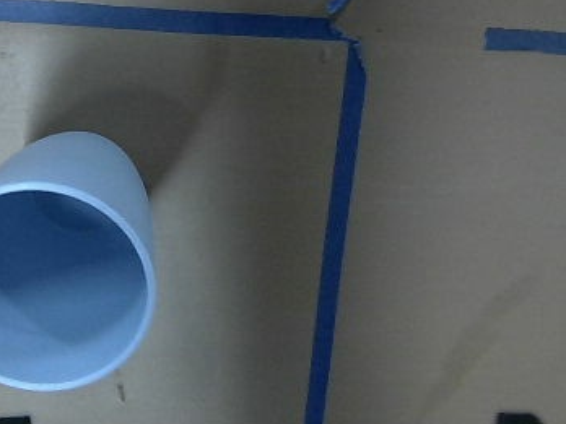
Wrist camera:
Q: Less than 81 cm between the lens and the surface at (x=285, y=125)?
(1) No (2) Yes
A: 2
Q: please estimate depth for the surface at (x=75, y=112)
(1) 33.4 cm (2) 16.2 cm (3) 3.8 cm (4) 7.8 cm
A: 1
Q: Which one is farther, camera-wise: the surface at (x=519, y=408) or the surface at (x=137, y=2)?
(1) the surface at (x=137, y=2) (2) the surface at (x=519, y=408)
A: 2
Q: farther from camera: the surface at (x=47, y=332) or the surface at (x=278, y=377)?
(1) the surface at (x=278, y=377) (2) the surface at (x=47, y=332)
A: 1
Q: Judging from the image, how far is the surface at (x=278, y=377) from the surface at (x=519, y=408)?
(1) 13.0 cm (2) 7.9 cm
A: 1
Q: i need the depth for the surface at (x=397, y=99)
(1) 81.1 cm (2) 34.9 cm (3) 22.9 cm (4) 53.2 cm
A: 2
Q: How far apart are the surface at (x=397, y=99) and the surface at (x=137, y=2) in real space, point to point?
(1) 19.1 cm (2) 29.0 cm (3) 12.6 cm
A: 3
